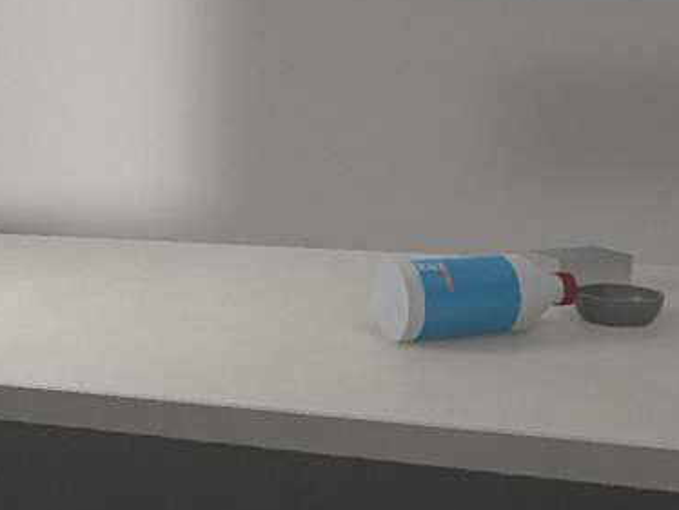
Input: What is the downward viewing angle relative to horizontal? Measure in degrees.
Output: approximately 10°
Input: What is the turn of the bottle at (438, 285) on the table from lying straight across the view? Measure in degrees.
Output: approximately 22°
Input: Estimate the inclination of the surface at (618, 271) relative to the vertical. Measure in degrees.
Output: approximately 0°
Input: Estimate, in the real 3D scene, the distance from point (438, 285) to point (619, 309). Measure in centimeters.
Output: approximately 18 centimeters
